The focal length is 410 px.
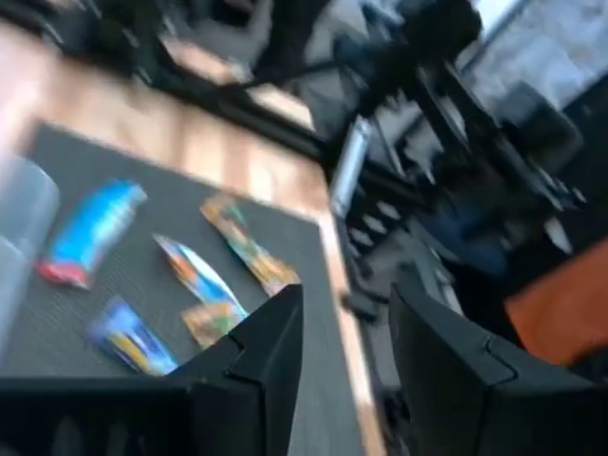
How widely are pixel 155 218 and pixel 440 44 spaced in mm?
440

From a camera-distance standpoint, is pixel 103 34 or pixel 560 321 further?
pixel 560 321

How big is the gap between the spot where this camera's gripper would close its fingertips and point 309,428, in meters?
0.311

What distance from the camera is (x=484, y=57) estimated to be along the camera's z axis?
2.660 metres

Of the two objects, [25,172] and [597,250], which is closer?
[25,172]

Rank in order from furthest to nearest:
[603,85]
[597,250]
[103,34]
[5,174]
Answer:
1. [603,85]
2. [597,250]
3. [103,34]
4. [5,174]

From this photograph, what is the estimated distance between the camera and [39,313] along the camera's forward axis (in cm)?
31.0

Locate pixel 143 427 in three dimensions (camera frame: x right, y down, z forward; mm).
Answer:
(-14, 17, 35)

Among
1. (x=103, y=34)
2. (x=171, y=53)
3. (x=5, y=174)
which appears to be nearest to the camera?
(x=5, y=174)

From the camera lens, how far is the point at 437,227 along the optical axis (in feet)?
6.036

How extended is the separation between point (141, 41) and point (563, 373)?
0.600m

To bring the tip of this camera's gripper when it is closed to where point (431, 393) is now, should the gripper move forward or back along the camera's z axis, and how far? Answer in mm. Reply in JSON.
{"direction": "back", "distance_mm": 31}

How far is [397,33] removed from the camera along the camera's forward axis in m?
0.561

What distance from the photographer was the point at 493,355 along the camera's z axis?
0.065 metres

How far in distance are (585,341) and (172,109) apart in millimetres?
1801

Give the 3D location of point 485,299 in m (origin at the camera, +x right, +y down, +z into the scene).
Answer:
(0.944, 0.372, 2.100)

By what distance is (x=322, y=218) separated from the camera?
1.998ft

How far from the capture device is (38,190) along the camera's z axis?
0.378 m

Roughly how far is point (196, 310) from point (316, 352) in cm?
13.6

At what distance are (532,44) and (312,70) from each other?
239.2 cm

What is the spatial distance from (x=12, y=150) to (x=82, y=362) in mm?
223

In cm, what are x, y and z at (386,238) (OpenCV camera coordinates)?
(17.3, 2.3, 85.0)

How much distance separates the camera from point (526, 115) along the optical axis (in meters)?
0.674

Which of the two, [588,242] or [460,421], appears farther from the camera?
[588,242]

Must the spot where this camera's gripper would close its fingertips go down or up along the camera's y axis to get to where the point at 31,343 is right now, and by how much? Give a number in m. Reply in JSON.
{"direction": "down", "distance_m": 0.063}

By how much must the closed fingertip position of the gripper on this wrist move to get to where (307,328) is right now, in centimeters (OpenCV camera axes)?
(-0.9, 9.1, 34.2)

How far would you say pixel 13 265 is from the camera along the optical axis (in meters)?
0.323
